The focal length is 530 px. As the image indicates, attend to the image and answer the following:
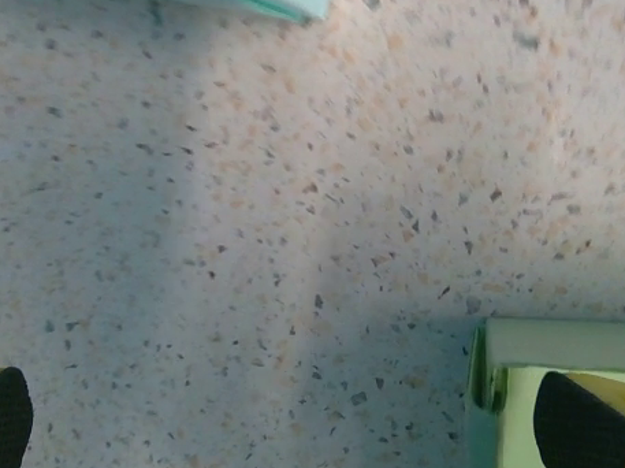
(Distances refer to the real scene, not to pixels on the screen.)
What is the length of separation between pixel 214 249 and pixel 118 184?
3.7cm

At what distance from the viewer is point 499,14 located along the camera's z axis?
120 mm

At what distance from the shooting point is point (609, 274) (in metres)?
0.124

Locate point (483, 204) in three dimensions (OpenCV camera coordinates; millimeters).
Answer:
(40, -7, 129)

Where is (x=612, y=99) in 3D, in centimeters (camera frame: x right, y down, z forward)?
(6.4, -2.9, 11.7)

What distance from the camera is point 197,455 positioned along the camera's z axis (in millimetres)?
167

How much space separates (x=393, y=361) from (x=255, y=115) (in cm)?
7.4

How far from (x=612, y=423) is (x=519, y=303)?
0.055 meters

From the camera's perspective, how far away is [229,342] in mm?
156

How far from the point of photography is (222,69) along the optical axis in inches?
5.54

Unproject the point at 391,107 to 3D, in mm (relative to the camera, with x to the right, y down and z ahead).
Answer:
(19, -31, 130)

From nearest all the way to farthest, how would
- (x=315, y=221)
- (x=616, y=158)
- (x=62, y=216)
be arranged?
1. (x=616, y=158)
2. (x=315, y=221)
3. (x=62, y=216)

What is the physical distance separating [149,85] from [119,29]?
1.9 centimetres

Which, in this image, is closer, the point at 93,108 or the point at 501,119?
the point at 501,119

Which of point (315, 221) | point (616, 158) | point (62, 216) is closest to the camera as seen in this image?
point (616, 158)

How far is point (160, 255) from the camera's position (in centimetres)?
15.7

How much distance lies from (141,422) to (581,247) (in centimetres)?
13.8

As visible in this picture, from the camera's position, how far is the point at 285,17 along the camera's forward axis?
12.8 centimetres

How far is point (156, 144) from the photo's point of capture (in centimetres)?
15.1

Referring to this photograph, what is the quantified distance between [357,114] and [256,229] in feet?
0.136

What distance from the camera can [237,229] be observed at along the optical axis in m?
0.148

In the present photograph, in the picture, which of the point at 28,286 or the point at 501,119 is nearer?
the point at 501,119

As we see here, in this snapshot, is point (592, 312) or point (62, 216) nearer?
point (592, 312)
